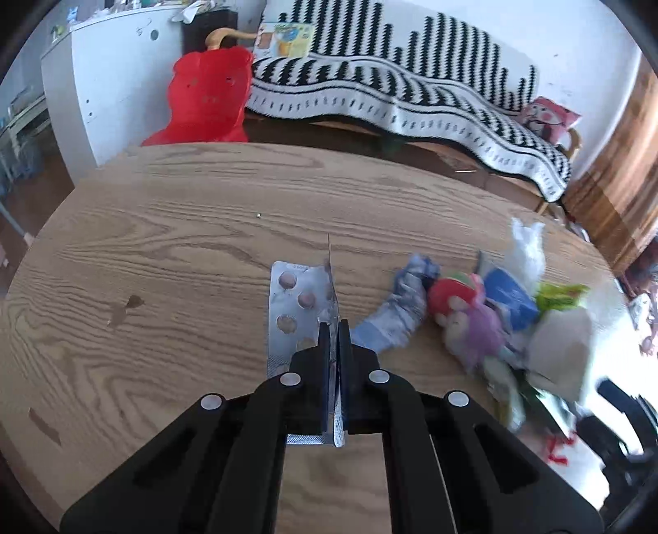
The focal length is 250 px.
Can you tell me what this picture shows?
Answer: A black gripper is at a silver pack with round holes above a wooden table that has a pile of mixed items on its right side, with a red chair and a seat covered by a black and white blanket behind it.
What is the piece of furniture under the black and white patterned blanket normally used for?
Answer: Sitting or lounging on
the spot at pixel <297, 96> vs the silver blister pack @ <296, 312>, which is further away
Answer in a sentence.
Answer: As for the spot at pixel <297, 96> and the silver blister pack @ <296, 312>, the farther away is the spot at pixel <297, 96>.
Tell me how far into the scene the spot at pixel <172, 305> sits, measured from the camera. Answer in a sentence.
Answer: Looking through the camera, the spot at pixel <172, 305> is about 18.2 centimetres away.
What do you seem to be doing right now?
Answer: I seem to be gripping a silver pack with round holes over a wooden table, perhaps to tidy up the items there.
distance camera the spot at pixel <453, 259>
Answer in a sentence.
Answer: Looking through the camera, the spot at pixel <453, 259> is about 25.3 centimetres away.
